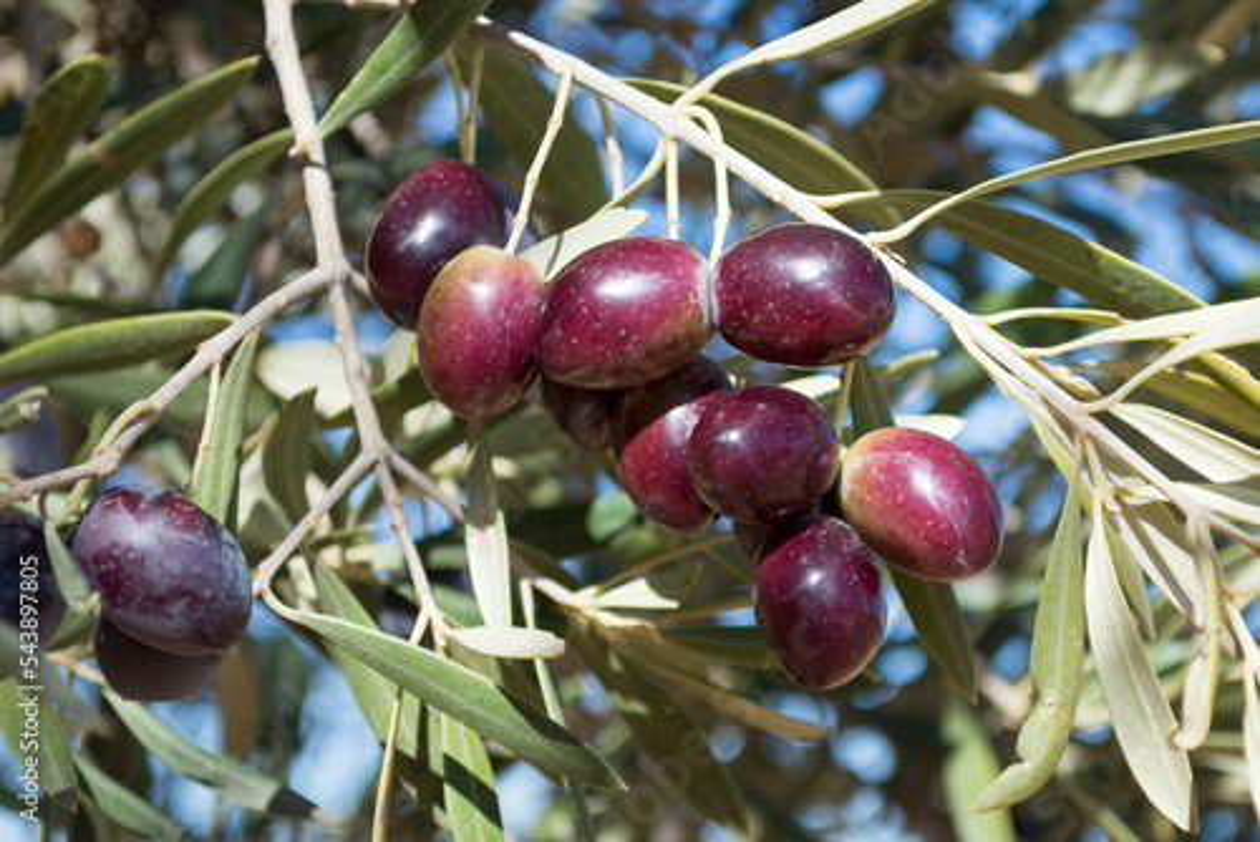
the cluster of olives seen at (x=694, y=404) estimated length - 86 millimeters
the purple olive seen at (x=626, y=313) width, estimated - 18 millimeters
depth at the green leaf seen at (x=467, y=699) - 261 millimeters
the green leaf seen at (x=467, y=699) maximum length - 50 millimeters
